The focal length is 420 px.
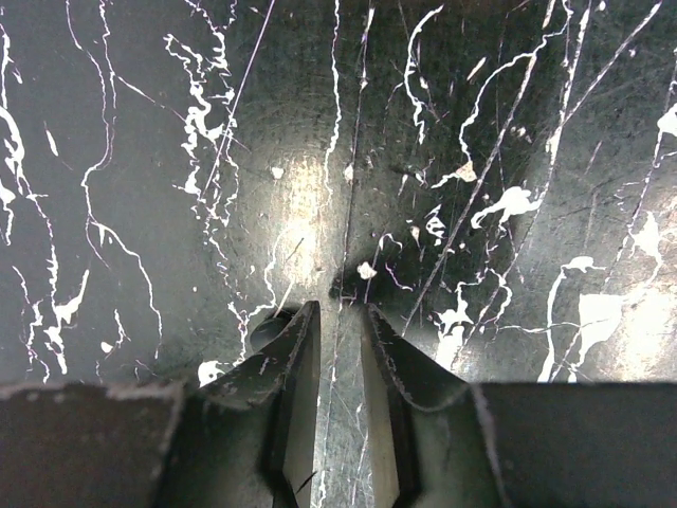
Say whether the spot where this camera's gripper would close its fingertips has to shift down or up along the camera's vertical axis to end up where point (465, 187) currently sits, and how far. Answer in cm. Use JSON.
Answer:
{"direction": "up", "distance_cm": 4.3}

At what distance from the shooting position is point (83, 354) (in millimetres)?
204

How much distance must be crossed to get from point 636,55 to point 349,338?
0.423 feet

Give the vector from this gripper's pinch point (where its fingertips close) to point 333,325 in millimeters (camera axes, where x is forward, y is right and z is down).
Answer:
(15, -2, 7)

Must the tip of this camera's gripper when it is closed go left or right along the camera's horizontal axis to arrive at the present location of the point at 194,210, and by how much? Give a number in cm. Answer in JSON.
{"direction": "left", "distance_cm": 5.8}

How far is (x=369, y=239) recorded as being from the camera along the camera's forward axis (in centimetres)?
15.1

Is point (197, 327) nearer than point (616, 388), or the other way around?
point (616, 388)

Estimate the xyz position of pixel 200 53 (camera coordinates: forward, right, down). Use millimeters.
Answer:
(147, -51, -73)

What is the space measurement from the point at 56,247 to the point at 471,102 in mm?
187

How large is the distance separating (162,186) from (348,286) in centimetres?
8.5

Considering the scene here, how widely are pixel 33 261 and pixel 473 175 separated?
201 millimetres

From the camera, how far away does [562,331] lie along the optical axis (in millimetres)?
143

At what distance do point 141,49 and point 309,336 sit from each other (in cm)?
12.2

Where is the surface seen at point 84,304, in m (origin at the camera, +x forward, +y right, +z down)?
(0.195, -0.123, 0.022)

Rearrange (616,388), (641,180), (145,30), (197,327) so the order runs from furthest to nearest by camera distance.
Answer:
(197,327) → (145,30) → (641,180) → (616,388)

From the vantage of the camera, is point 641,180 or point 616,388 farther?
point 641,180

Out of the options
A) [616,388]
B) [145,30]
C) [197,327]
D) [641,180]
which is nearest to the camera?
[616,388]

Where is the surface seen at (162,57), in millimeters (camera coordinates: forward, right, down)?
(151, -66, -74)

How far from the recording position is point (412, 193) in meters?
0.142

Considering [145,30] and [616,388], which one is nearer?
[616,388]

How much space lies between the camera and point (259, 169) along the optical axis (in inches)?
6.05

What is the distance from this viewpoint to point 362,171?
0.144 metres

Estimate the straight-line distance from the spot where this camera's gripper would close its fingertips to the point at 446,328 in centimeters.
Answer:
4.1

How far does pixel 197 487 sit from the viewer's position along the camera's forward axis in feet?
0.174

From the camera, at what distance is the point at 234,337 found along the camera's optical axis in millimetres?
178

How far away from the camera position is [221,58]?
0.145 meters

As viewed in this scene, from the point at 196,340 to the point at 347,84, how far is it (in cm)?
12.4
